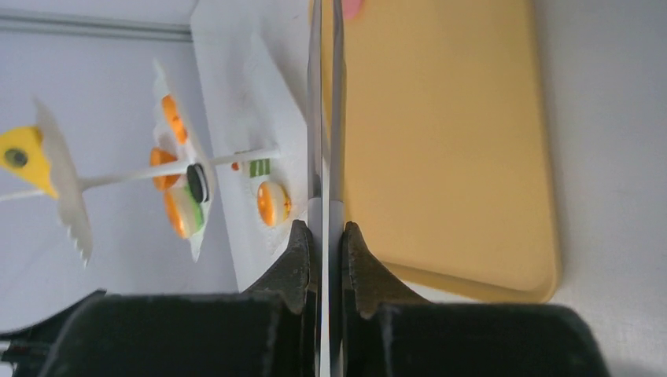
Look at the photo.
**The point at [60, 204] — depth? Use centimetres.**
Around 29.9cm.

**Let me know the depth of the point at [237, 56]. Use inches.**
The point at [237, 56] sits about 22.4in away.

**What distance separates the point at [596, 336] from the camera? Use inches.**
Roughly 8.0in.

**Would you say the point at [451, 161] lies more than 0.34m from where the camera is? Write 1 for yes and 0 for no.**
0

